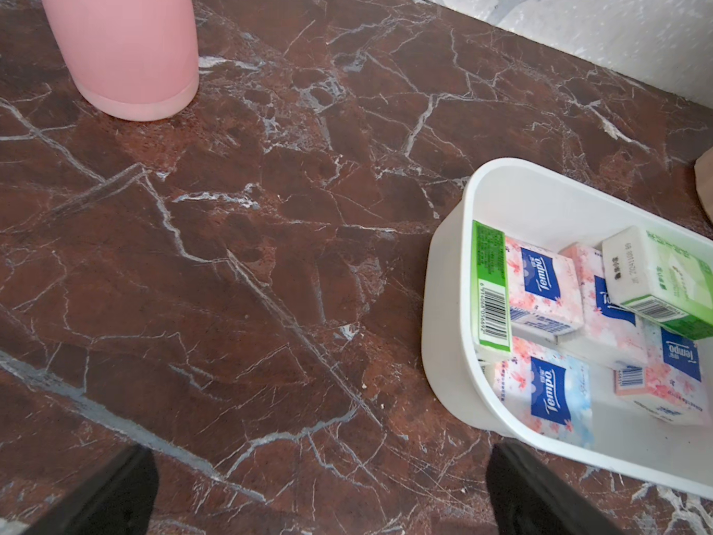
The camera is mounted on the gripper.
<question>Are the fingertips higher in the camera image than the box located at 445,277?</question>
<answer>No.</answer>
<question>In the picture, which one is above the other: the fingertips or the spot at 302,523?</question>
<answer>In the picture, the fingertips are above the spot at 302,523.</answer>
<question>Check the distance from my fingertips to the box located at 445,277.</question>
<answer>I'd put it at 142 millimeters.</answer>
